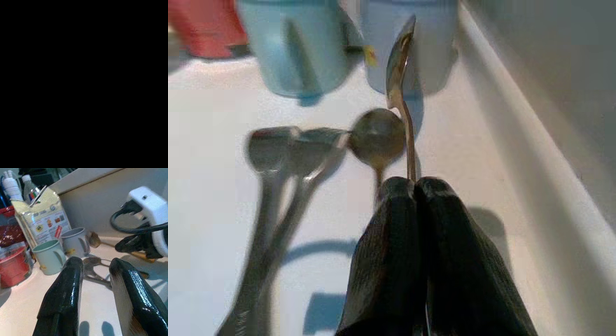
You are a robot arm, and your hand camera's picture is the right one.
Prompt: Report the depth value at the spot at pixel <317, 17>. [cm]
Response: about 20.5 cm

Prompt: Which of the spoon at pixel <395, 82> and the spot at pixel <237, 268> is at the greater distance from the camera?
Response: the spoon at pixel <395, 82>

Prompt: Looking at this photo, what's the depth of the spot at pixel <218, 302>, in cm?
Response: about 11.7 cm

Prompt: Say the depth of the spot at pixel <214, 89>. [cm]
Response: about 24.5 cm

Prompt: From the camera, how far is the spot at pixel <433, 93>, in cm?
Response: about 21.8 cm

